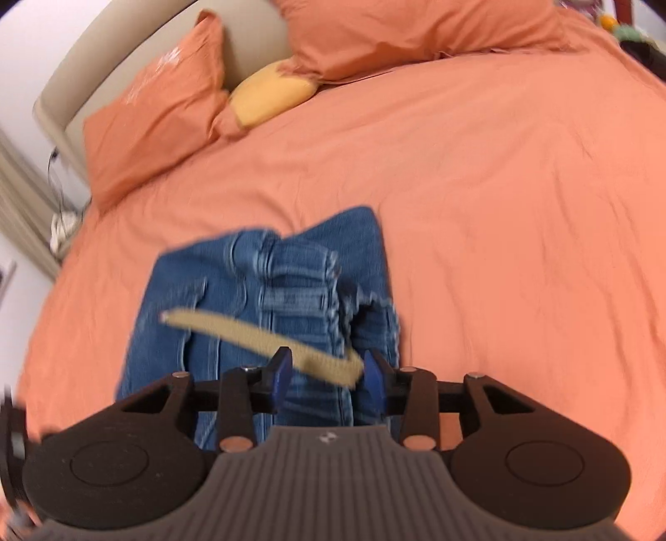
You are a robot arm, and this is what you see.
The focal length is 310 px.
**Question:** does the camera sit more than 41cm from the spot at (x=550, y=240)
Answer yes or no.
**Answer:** No.

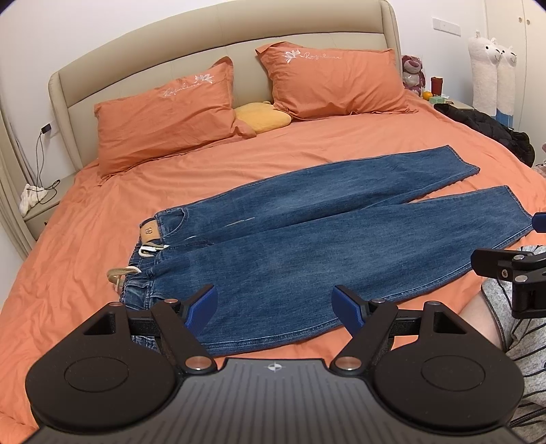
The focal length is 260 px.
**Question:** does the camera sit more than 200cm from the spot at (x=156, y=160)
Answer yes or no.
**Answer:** No.

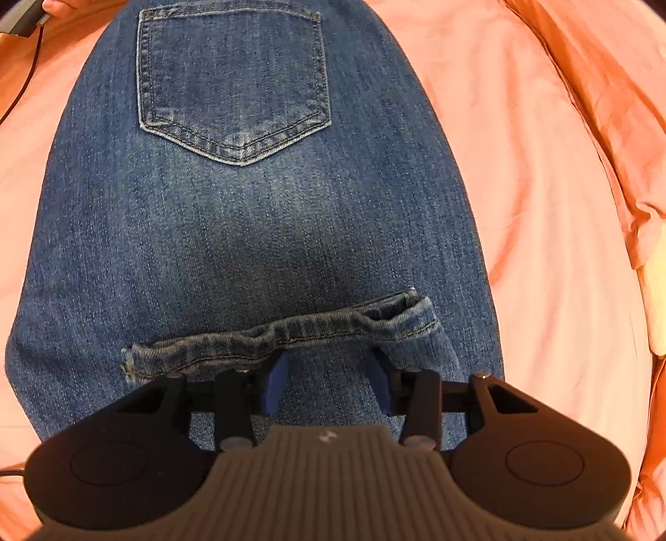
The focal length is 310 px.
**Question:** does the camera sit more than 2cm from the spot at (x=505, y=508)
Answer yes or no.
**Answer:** Yes.

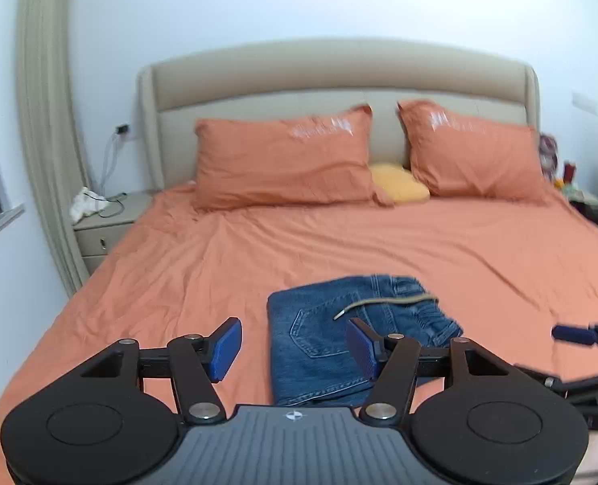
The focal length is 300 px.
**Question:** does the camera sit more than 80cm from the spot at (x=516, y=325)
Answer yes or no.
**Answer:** No.

